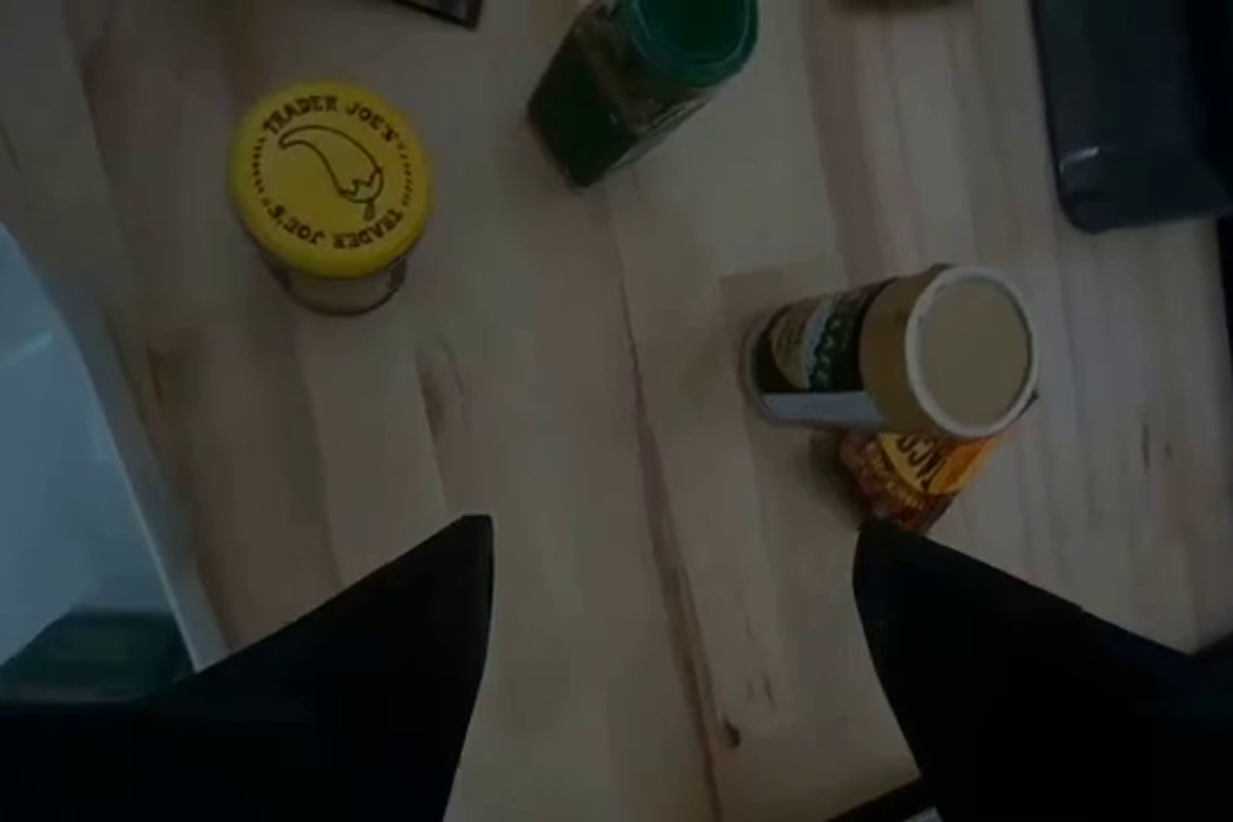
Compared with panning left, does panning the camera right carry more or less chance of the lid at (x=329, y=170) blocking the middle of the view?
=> less
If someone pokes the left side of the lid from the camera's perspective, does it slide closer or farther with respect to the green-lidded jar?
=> closer
